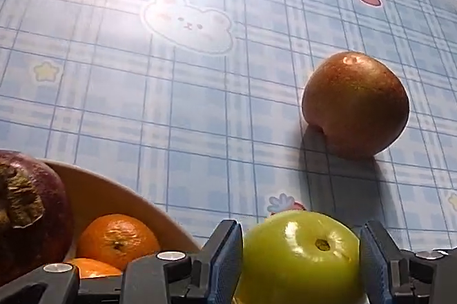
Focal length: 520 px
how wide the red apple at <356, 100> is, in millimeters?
around 54 millimetres

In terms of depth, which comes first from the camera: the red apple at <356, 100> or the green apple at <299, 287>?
the green apple

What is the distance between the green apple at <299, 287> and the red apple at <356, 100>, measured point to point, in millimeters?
around 165 millimetres

